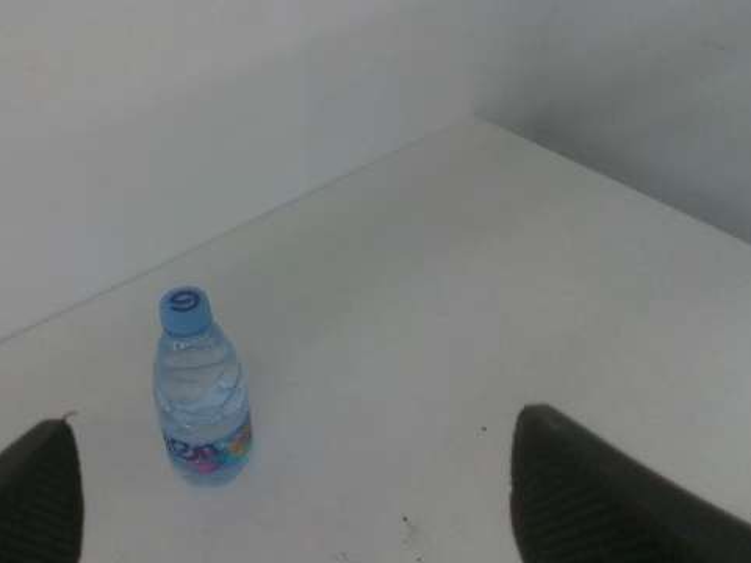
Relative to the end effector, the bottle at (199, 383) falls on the left.
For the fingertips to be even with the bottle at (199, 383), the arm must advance 0.302 meters.
